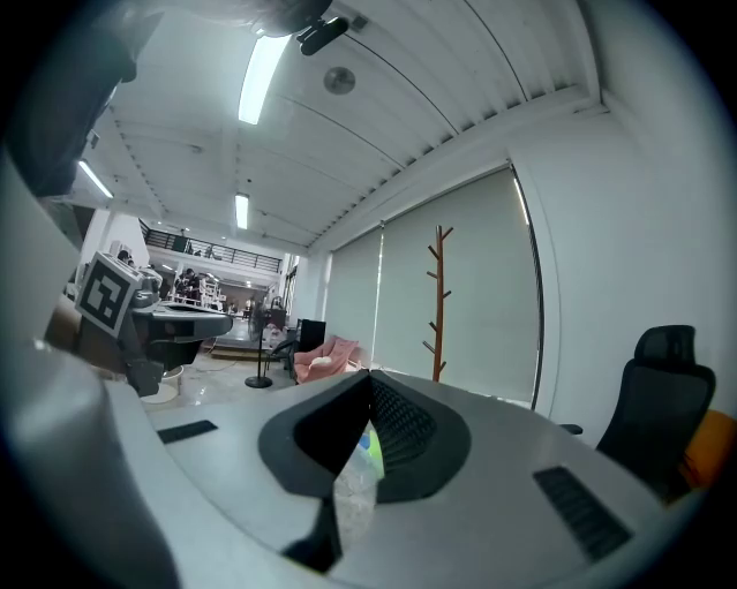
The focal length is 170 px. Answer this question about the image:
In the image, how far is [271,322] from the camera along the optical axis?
453.8 cm

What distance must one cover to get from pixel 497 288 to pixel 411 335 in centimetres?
103.2

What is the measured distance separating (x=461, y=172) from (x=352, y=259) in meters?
2.324

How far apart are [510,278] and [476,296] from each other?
1.054ft

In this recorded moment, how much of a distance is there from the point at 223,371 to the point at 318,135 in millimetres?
3864

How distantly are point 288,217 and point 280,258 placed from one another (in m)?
3.471

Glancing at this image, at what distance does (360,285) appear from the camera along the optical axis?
290.2cm

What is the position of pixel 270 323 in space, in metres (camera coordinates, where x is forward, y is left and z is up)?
(4.526, 2.776, -0.831)

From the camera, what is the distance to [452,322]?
5.038 ft

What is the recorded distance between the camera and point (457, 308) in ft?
4.970

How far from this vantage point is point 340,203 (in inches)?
110.64

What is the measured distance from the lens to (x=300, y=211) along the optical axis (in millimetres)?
3115

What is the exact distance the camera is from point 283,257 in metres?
6.208

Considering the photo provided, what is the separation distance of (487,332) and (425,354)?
0.685 m

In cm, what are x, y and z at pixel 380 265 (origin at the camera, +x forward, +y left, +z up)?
(256.1, -17.2, 43.1)

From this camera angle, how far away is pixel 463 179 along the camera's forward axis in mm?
1504

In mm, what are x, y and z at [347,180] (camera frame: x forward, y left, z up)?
(2230, 303, 1656)

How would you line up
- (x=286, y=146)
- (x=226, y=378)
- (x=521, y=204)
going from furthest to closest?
(x=226, y=378)
(x=286, y=146)
(x=521, y=204)

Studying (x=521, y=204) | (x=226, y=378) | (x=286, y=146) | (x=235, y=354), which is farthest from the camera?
(x=235, y=354)

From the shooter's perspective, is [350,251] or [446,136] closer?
[446,136]

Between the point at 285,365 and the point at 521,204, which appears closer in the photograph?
the point at 521,204

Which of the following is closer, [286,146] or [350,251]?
[286,146]

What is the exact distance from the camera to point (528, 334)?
99.8cm
